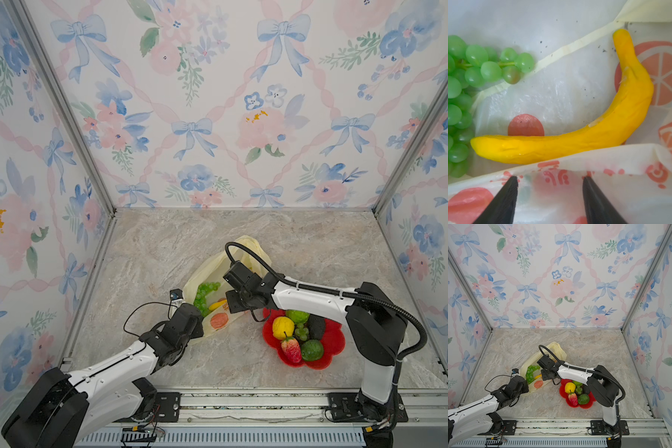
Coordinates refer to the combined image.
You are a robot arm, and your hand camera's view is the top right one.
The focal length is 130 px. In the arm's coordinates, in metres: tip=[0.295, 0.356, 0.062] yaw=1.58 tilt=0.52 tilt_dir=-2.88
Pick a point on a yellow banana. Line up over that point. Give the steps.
Yellow banana: pixel (584, 139)
Spot straight below the gripper: (555, 176)
Error right in the picture ≈ 0.024 m
Error up in the picture ≈ 0.029 m
Picture right, in the arm's axes = (cos(yaw), sin(yaw)) = (cos(1.58), sin(1.58)) = (-0.009, 1.000)
Picture up, in the arm's axes = (-sin(yaw), cos(yaw)) = (-1.000, -0.009)
Move = error right · picture right + error up · picture up = 0.024 · (-0.009, 1.000) + 0.029 · (-1.000, -0.009) = (-0.029, 0.024) m
Target = tip + move = (0.295, 0.356) + (-0.029, 0.024) = (0.266, 0.380) m
Distance to move = √((-0.029)² + 0.024²) = 0.038 m
Already lined up (within 0.02 m)? 0.038 ≥ 0.02, so no
